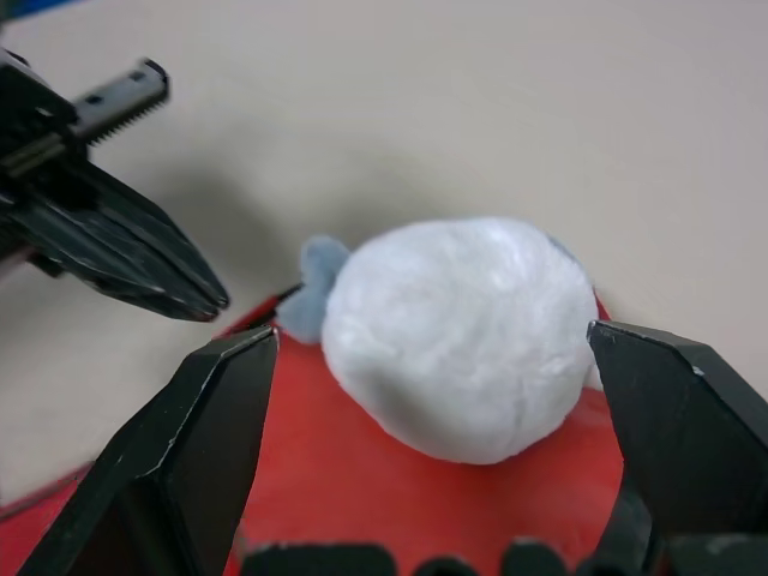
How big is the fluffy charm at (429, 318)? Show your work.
Real span ≈ 9.3 cm
Edge pixels: (302, 265), (582, 383)
Span in pixels = sqrt((582 - 302)^2 + (383 - 265)^2) = 304 px
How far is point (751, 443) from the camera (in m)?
0.060
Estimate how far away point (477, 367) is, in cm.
11.6
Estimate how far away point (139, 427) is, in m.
0.063
